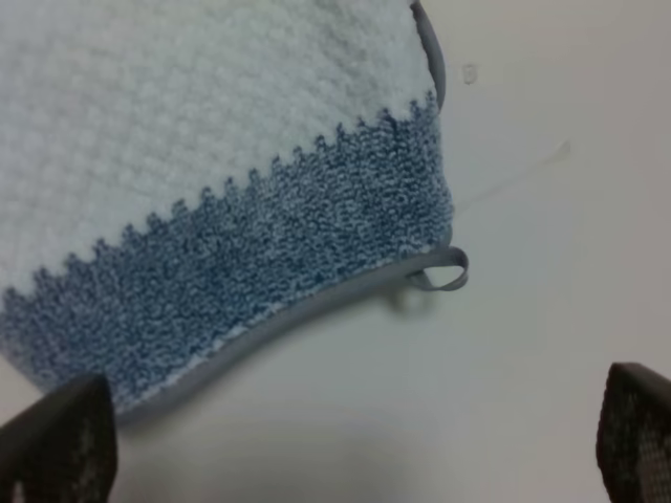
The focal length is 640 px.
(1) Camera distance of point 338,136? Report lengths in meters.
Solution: 0.21 meters.
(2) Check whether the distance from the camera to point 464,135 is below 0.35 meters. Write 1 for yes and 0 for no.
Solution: 1
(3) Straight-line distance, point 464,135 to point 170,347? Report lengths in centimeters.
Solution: 14 centimeters.
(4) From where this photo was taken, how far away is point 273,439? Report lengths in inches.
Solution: 10 inches.
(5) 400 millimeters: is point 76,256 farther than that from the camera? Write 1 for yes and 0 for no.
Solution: 0
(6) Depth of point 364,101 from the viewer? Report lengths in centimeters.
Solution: 21 centimeters.
